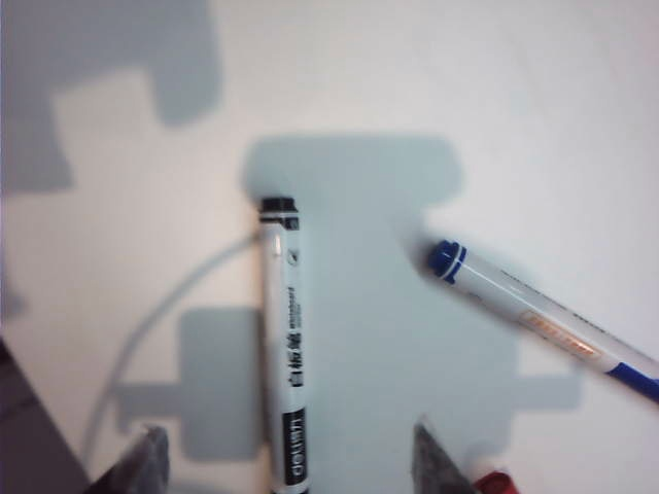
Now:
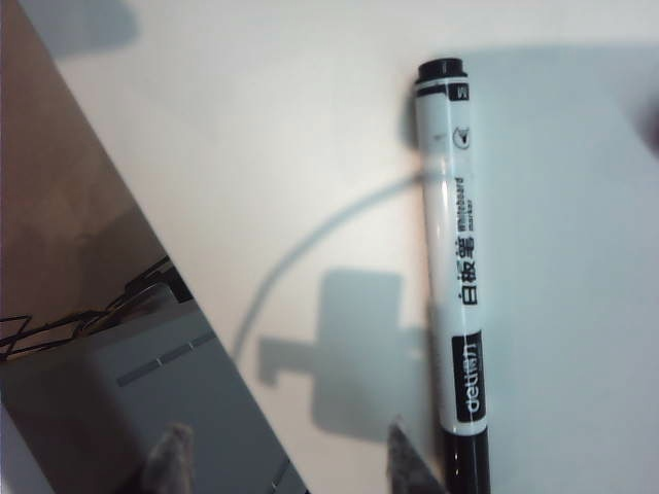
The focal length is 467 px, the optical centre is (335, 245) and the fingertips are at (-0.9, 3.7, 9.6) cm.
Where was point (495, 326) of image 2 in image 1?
[317, 401]
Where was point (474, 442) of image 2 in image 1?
out of view
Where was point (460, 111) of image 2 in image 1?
[293, 238]
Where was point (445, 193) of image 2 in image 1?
[280, 298]
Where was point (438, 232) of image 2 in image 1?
[274, 327]
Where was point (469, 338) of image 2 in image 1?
[296, 413]
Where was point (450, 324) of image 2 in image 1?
[281, 403]
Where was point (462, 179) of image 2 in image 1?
[293, 288]
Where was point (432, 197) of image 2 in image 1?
[270, 299]
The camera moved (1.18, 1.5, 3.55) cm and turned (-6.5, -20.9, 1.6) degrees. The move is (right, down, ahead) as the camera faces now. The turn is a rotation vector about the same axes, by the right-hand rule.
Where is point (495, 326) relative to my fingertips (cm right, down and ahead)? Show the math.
Same point in image 1: (317, 401)
Lens distortion: small
Corrected for the turn = (317, 401) rotated by (6.5, 20.9, -1.6) degrees = (495, 348)
Shift in y = 348 − 326 = 22 px
Pixels from centre = 348 − 245 = 103 px
Depth = (focal length × move down − pixels from centre × move ahead) ÷ shift = (467 × 1.5 − 103 × 3.55) ÷ 22 = (700.5 − 365.65) ÷ 22 = 334.85 ÷ 22 = 15.2 cm
Right of the camera = (x − centre x) × depth ÷ focal length = (495 − 335) × 15.2 ÷ 467 = 5.2 cm
Down from the camera = (y − centre y) × depth ÷ focal length = (326 − 245) × 15.2 ÷ 467 = 2.6 cm
Offset = (right, down, depth) − fingertips = (5.2, 2.6, 15.2) − (-0.9, 3.7, 9.6) = (6.1, -1.1, 5.6) cm
Would closing now pinch that exact spot? no
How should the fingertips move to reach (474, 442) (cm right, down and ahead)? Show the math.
Same point in image 1: out of view, so can't triangulate
Depth ≈ 14.9 cm
Right of the camera = (x − centre x) × depth ÷ focal length = (474 − 335) × 14.9 ÷ 467 = 4.4 cm
Down from the camera = (y − centre y) × depth ÷ focal length = (442 − 245) × 14.9 ÷ 467 = 6.3 cm
Offset = (right, down, depth) − fingertips = (4.4, 6.3, 14.9) − (-0.9, 3.7, 9.6) = (5.3, 2.6, 5.3) cm
Would closing now pinch that exact spot? no
